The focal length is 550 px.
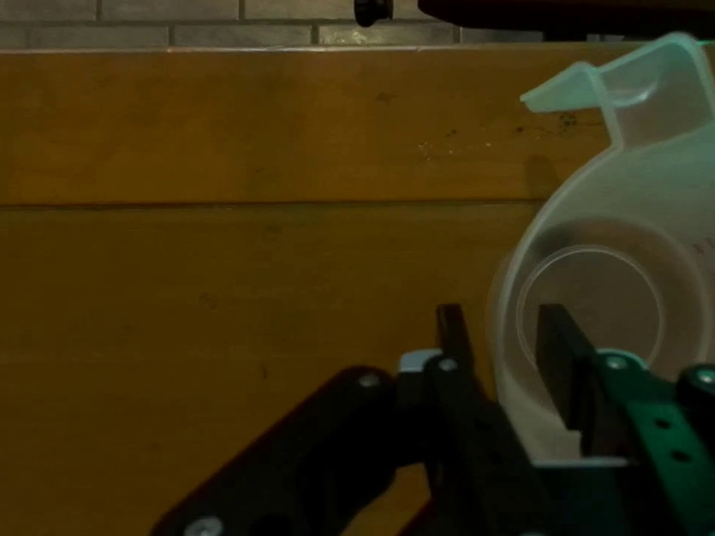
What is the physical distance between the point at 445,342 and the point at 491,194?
0.16 meters

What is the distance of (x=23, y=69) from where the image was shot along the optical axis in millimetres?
311

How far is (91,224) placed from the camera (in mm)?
303

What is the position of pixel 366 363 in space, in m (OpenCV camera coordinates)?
(0.005, 0.050, 0.284)

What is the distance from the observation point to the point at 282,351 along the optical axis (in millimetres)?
289

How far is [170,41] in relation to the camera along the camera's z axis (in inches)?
50.52

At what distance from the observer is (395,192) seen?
28.7cm

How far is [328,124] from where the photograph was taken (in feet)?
0.96

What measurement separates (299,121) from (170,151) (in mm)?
70

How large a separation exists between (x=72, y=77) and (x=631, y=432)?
322 millimetres

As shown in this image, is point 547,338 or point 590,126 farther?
point 590,126

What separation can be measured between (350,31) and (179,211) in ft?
3.49

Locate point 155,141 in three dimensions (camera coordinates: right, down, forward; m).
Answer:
(-0.106, -0.067, 0.301)

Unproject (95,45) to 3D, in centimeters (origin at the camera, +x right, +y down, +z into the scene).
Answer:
(-58.9, -50.6, 130.3)

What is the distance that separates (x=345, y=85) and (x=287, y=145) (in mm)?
44

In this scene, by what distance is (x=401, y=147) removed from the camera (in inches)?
11.33

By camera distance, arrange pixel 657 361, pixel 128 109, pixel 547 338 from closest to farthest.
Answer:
pixel 547 338 → pixel 657 361 → pixel 128 109

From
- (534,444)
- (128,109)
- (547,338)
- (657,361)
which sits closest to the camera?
(547,338)

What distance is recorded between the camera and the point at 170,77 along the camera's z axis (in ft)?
0.99

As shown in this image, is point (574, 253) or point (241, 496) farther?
point (574, 253)

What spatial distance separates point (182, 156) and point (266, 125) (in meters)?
0.05

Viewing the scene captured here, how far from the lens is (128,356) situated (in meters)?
0.30

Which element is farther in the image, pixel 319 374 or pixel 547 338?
pixel 319 374
